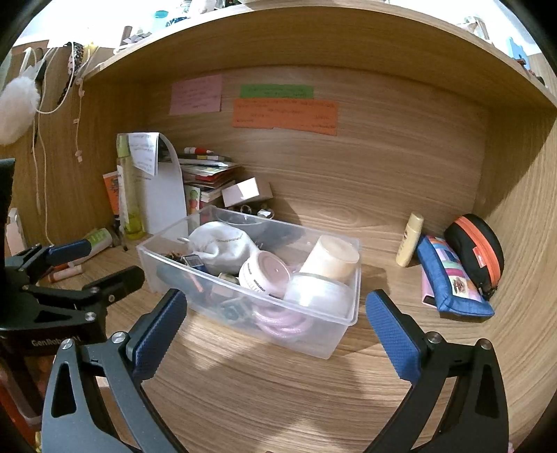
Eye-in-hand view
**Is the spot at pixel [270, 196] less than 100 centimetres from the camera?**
Yep.

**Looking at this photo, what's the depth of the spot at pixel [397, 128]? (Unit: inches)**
12.0 inches.

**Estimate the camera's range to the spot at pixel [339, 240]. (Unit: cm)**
25.3 centimetres.

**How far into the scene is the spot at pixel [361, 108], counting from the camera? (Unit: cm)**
31.2 centimetres.

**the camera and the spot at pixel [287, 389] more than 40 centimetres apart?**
Nope.

